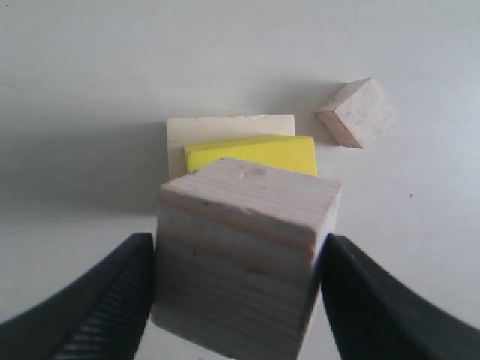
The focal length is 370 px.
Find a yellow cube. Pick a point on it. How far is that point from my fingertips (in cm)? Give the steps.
Where the fingertips would meet: at (243, 261), depth ≈ 12.0 cm
Yellow cube: at (280, 151), depth ≈ 17.1 cm
Ahead = object depth - fingertip depth = 17.1 - 12.0 = 5.1 cm
Right of the fingertips ≈ 1.8 cm
Down from the fingertips ≈ -3.7 cm
Straight-line distance = √(ahead² + right² + down²) = √(5.1² + 1.8² + (-3.7)²) = 6.6 cm
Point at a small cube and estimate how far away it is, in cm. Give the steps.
Pixel: (358, 112)
Edges: (331, 134), (383, 93)
Size in pixels = √((383 - 331)² + (134 - 93)²) = 66 px
True size ≈ 5.2 cm
Depth = focal length · true size / size in pixels = 370 · 5.2 / 66 = 29.2 cm
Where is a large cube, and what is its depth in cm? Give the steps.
Pixel: (244, 225)
Edges: (157, 241), (312, 276)
Size in pixels = √((312 - 157)² + (276 - 241)²) = 159 px
True size ≈ 4.5 cm
Depth = focal length · true size / size in pixels = 370 · 4.5 / 159 = 10.5 cm
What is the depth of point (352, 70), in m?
0.32
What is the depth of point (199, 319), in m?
0.11
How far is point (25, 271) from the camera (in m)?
0.29
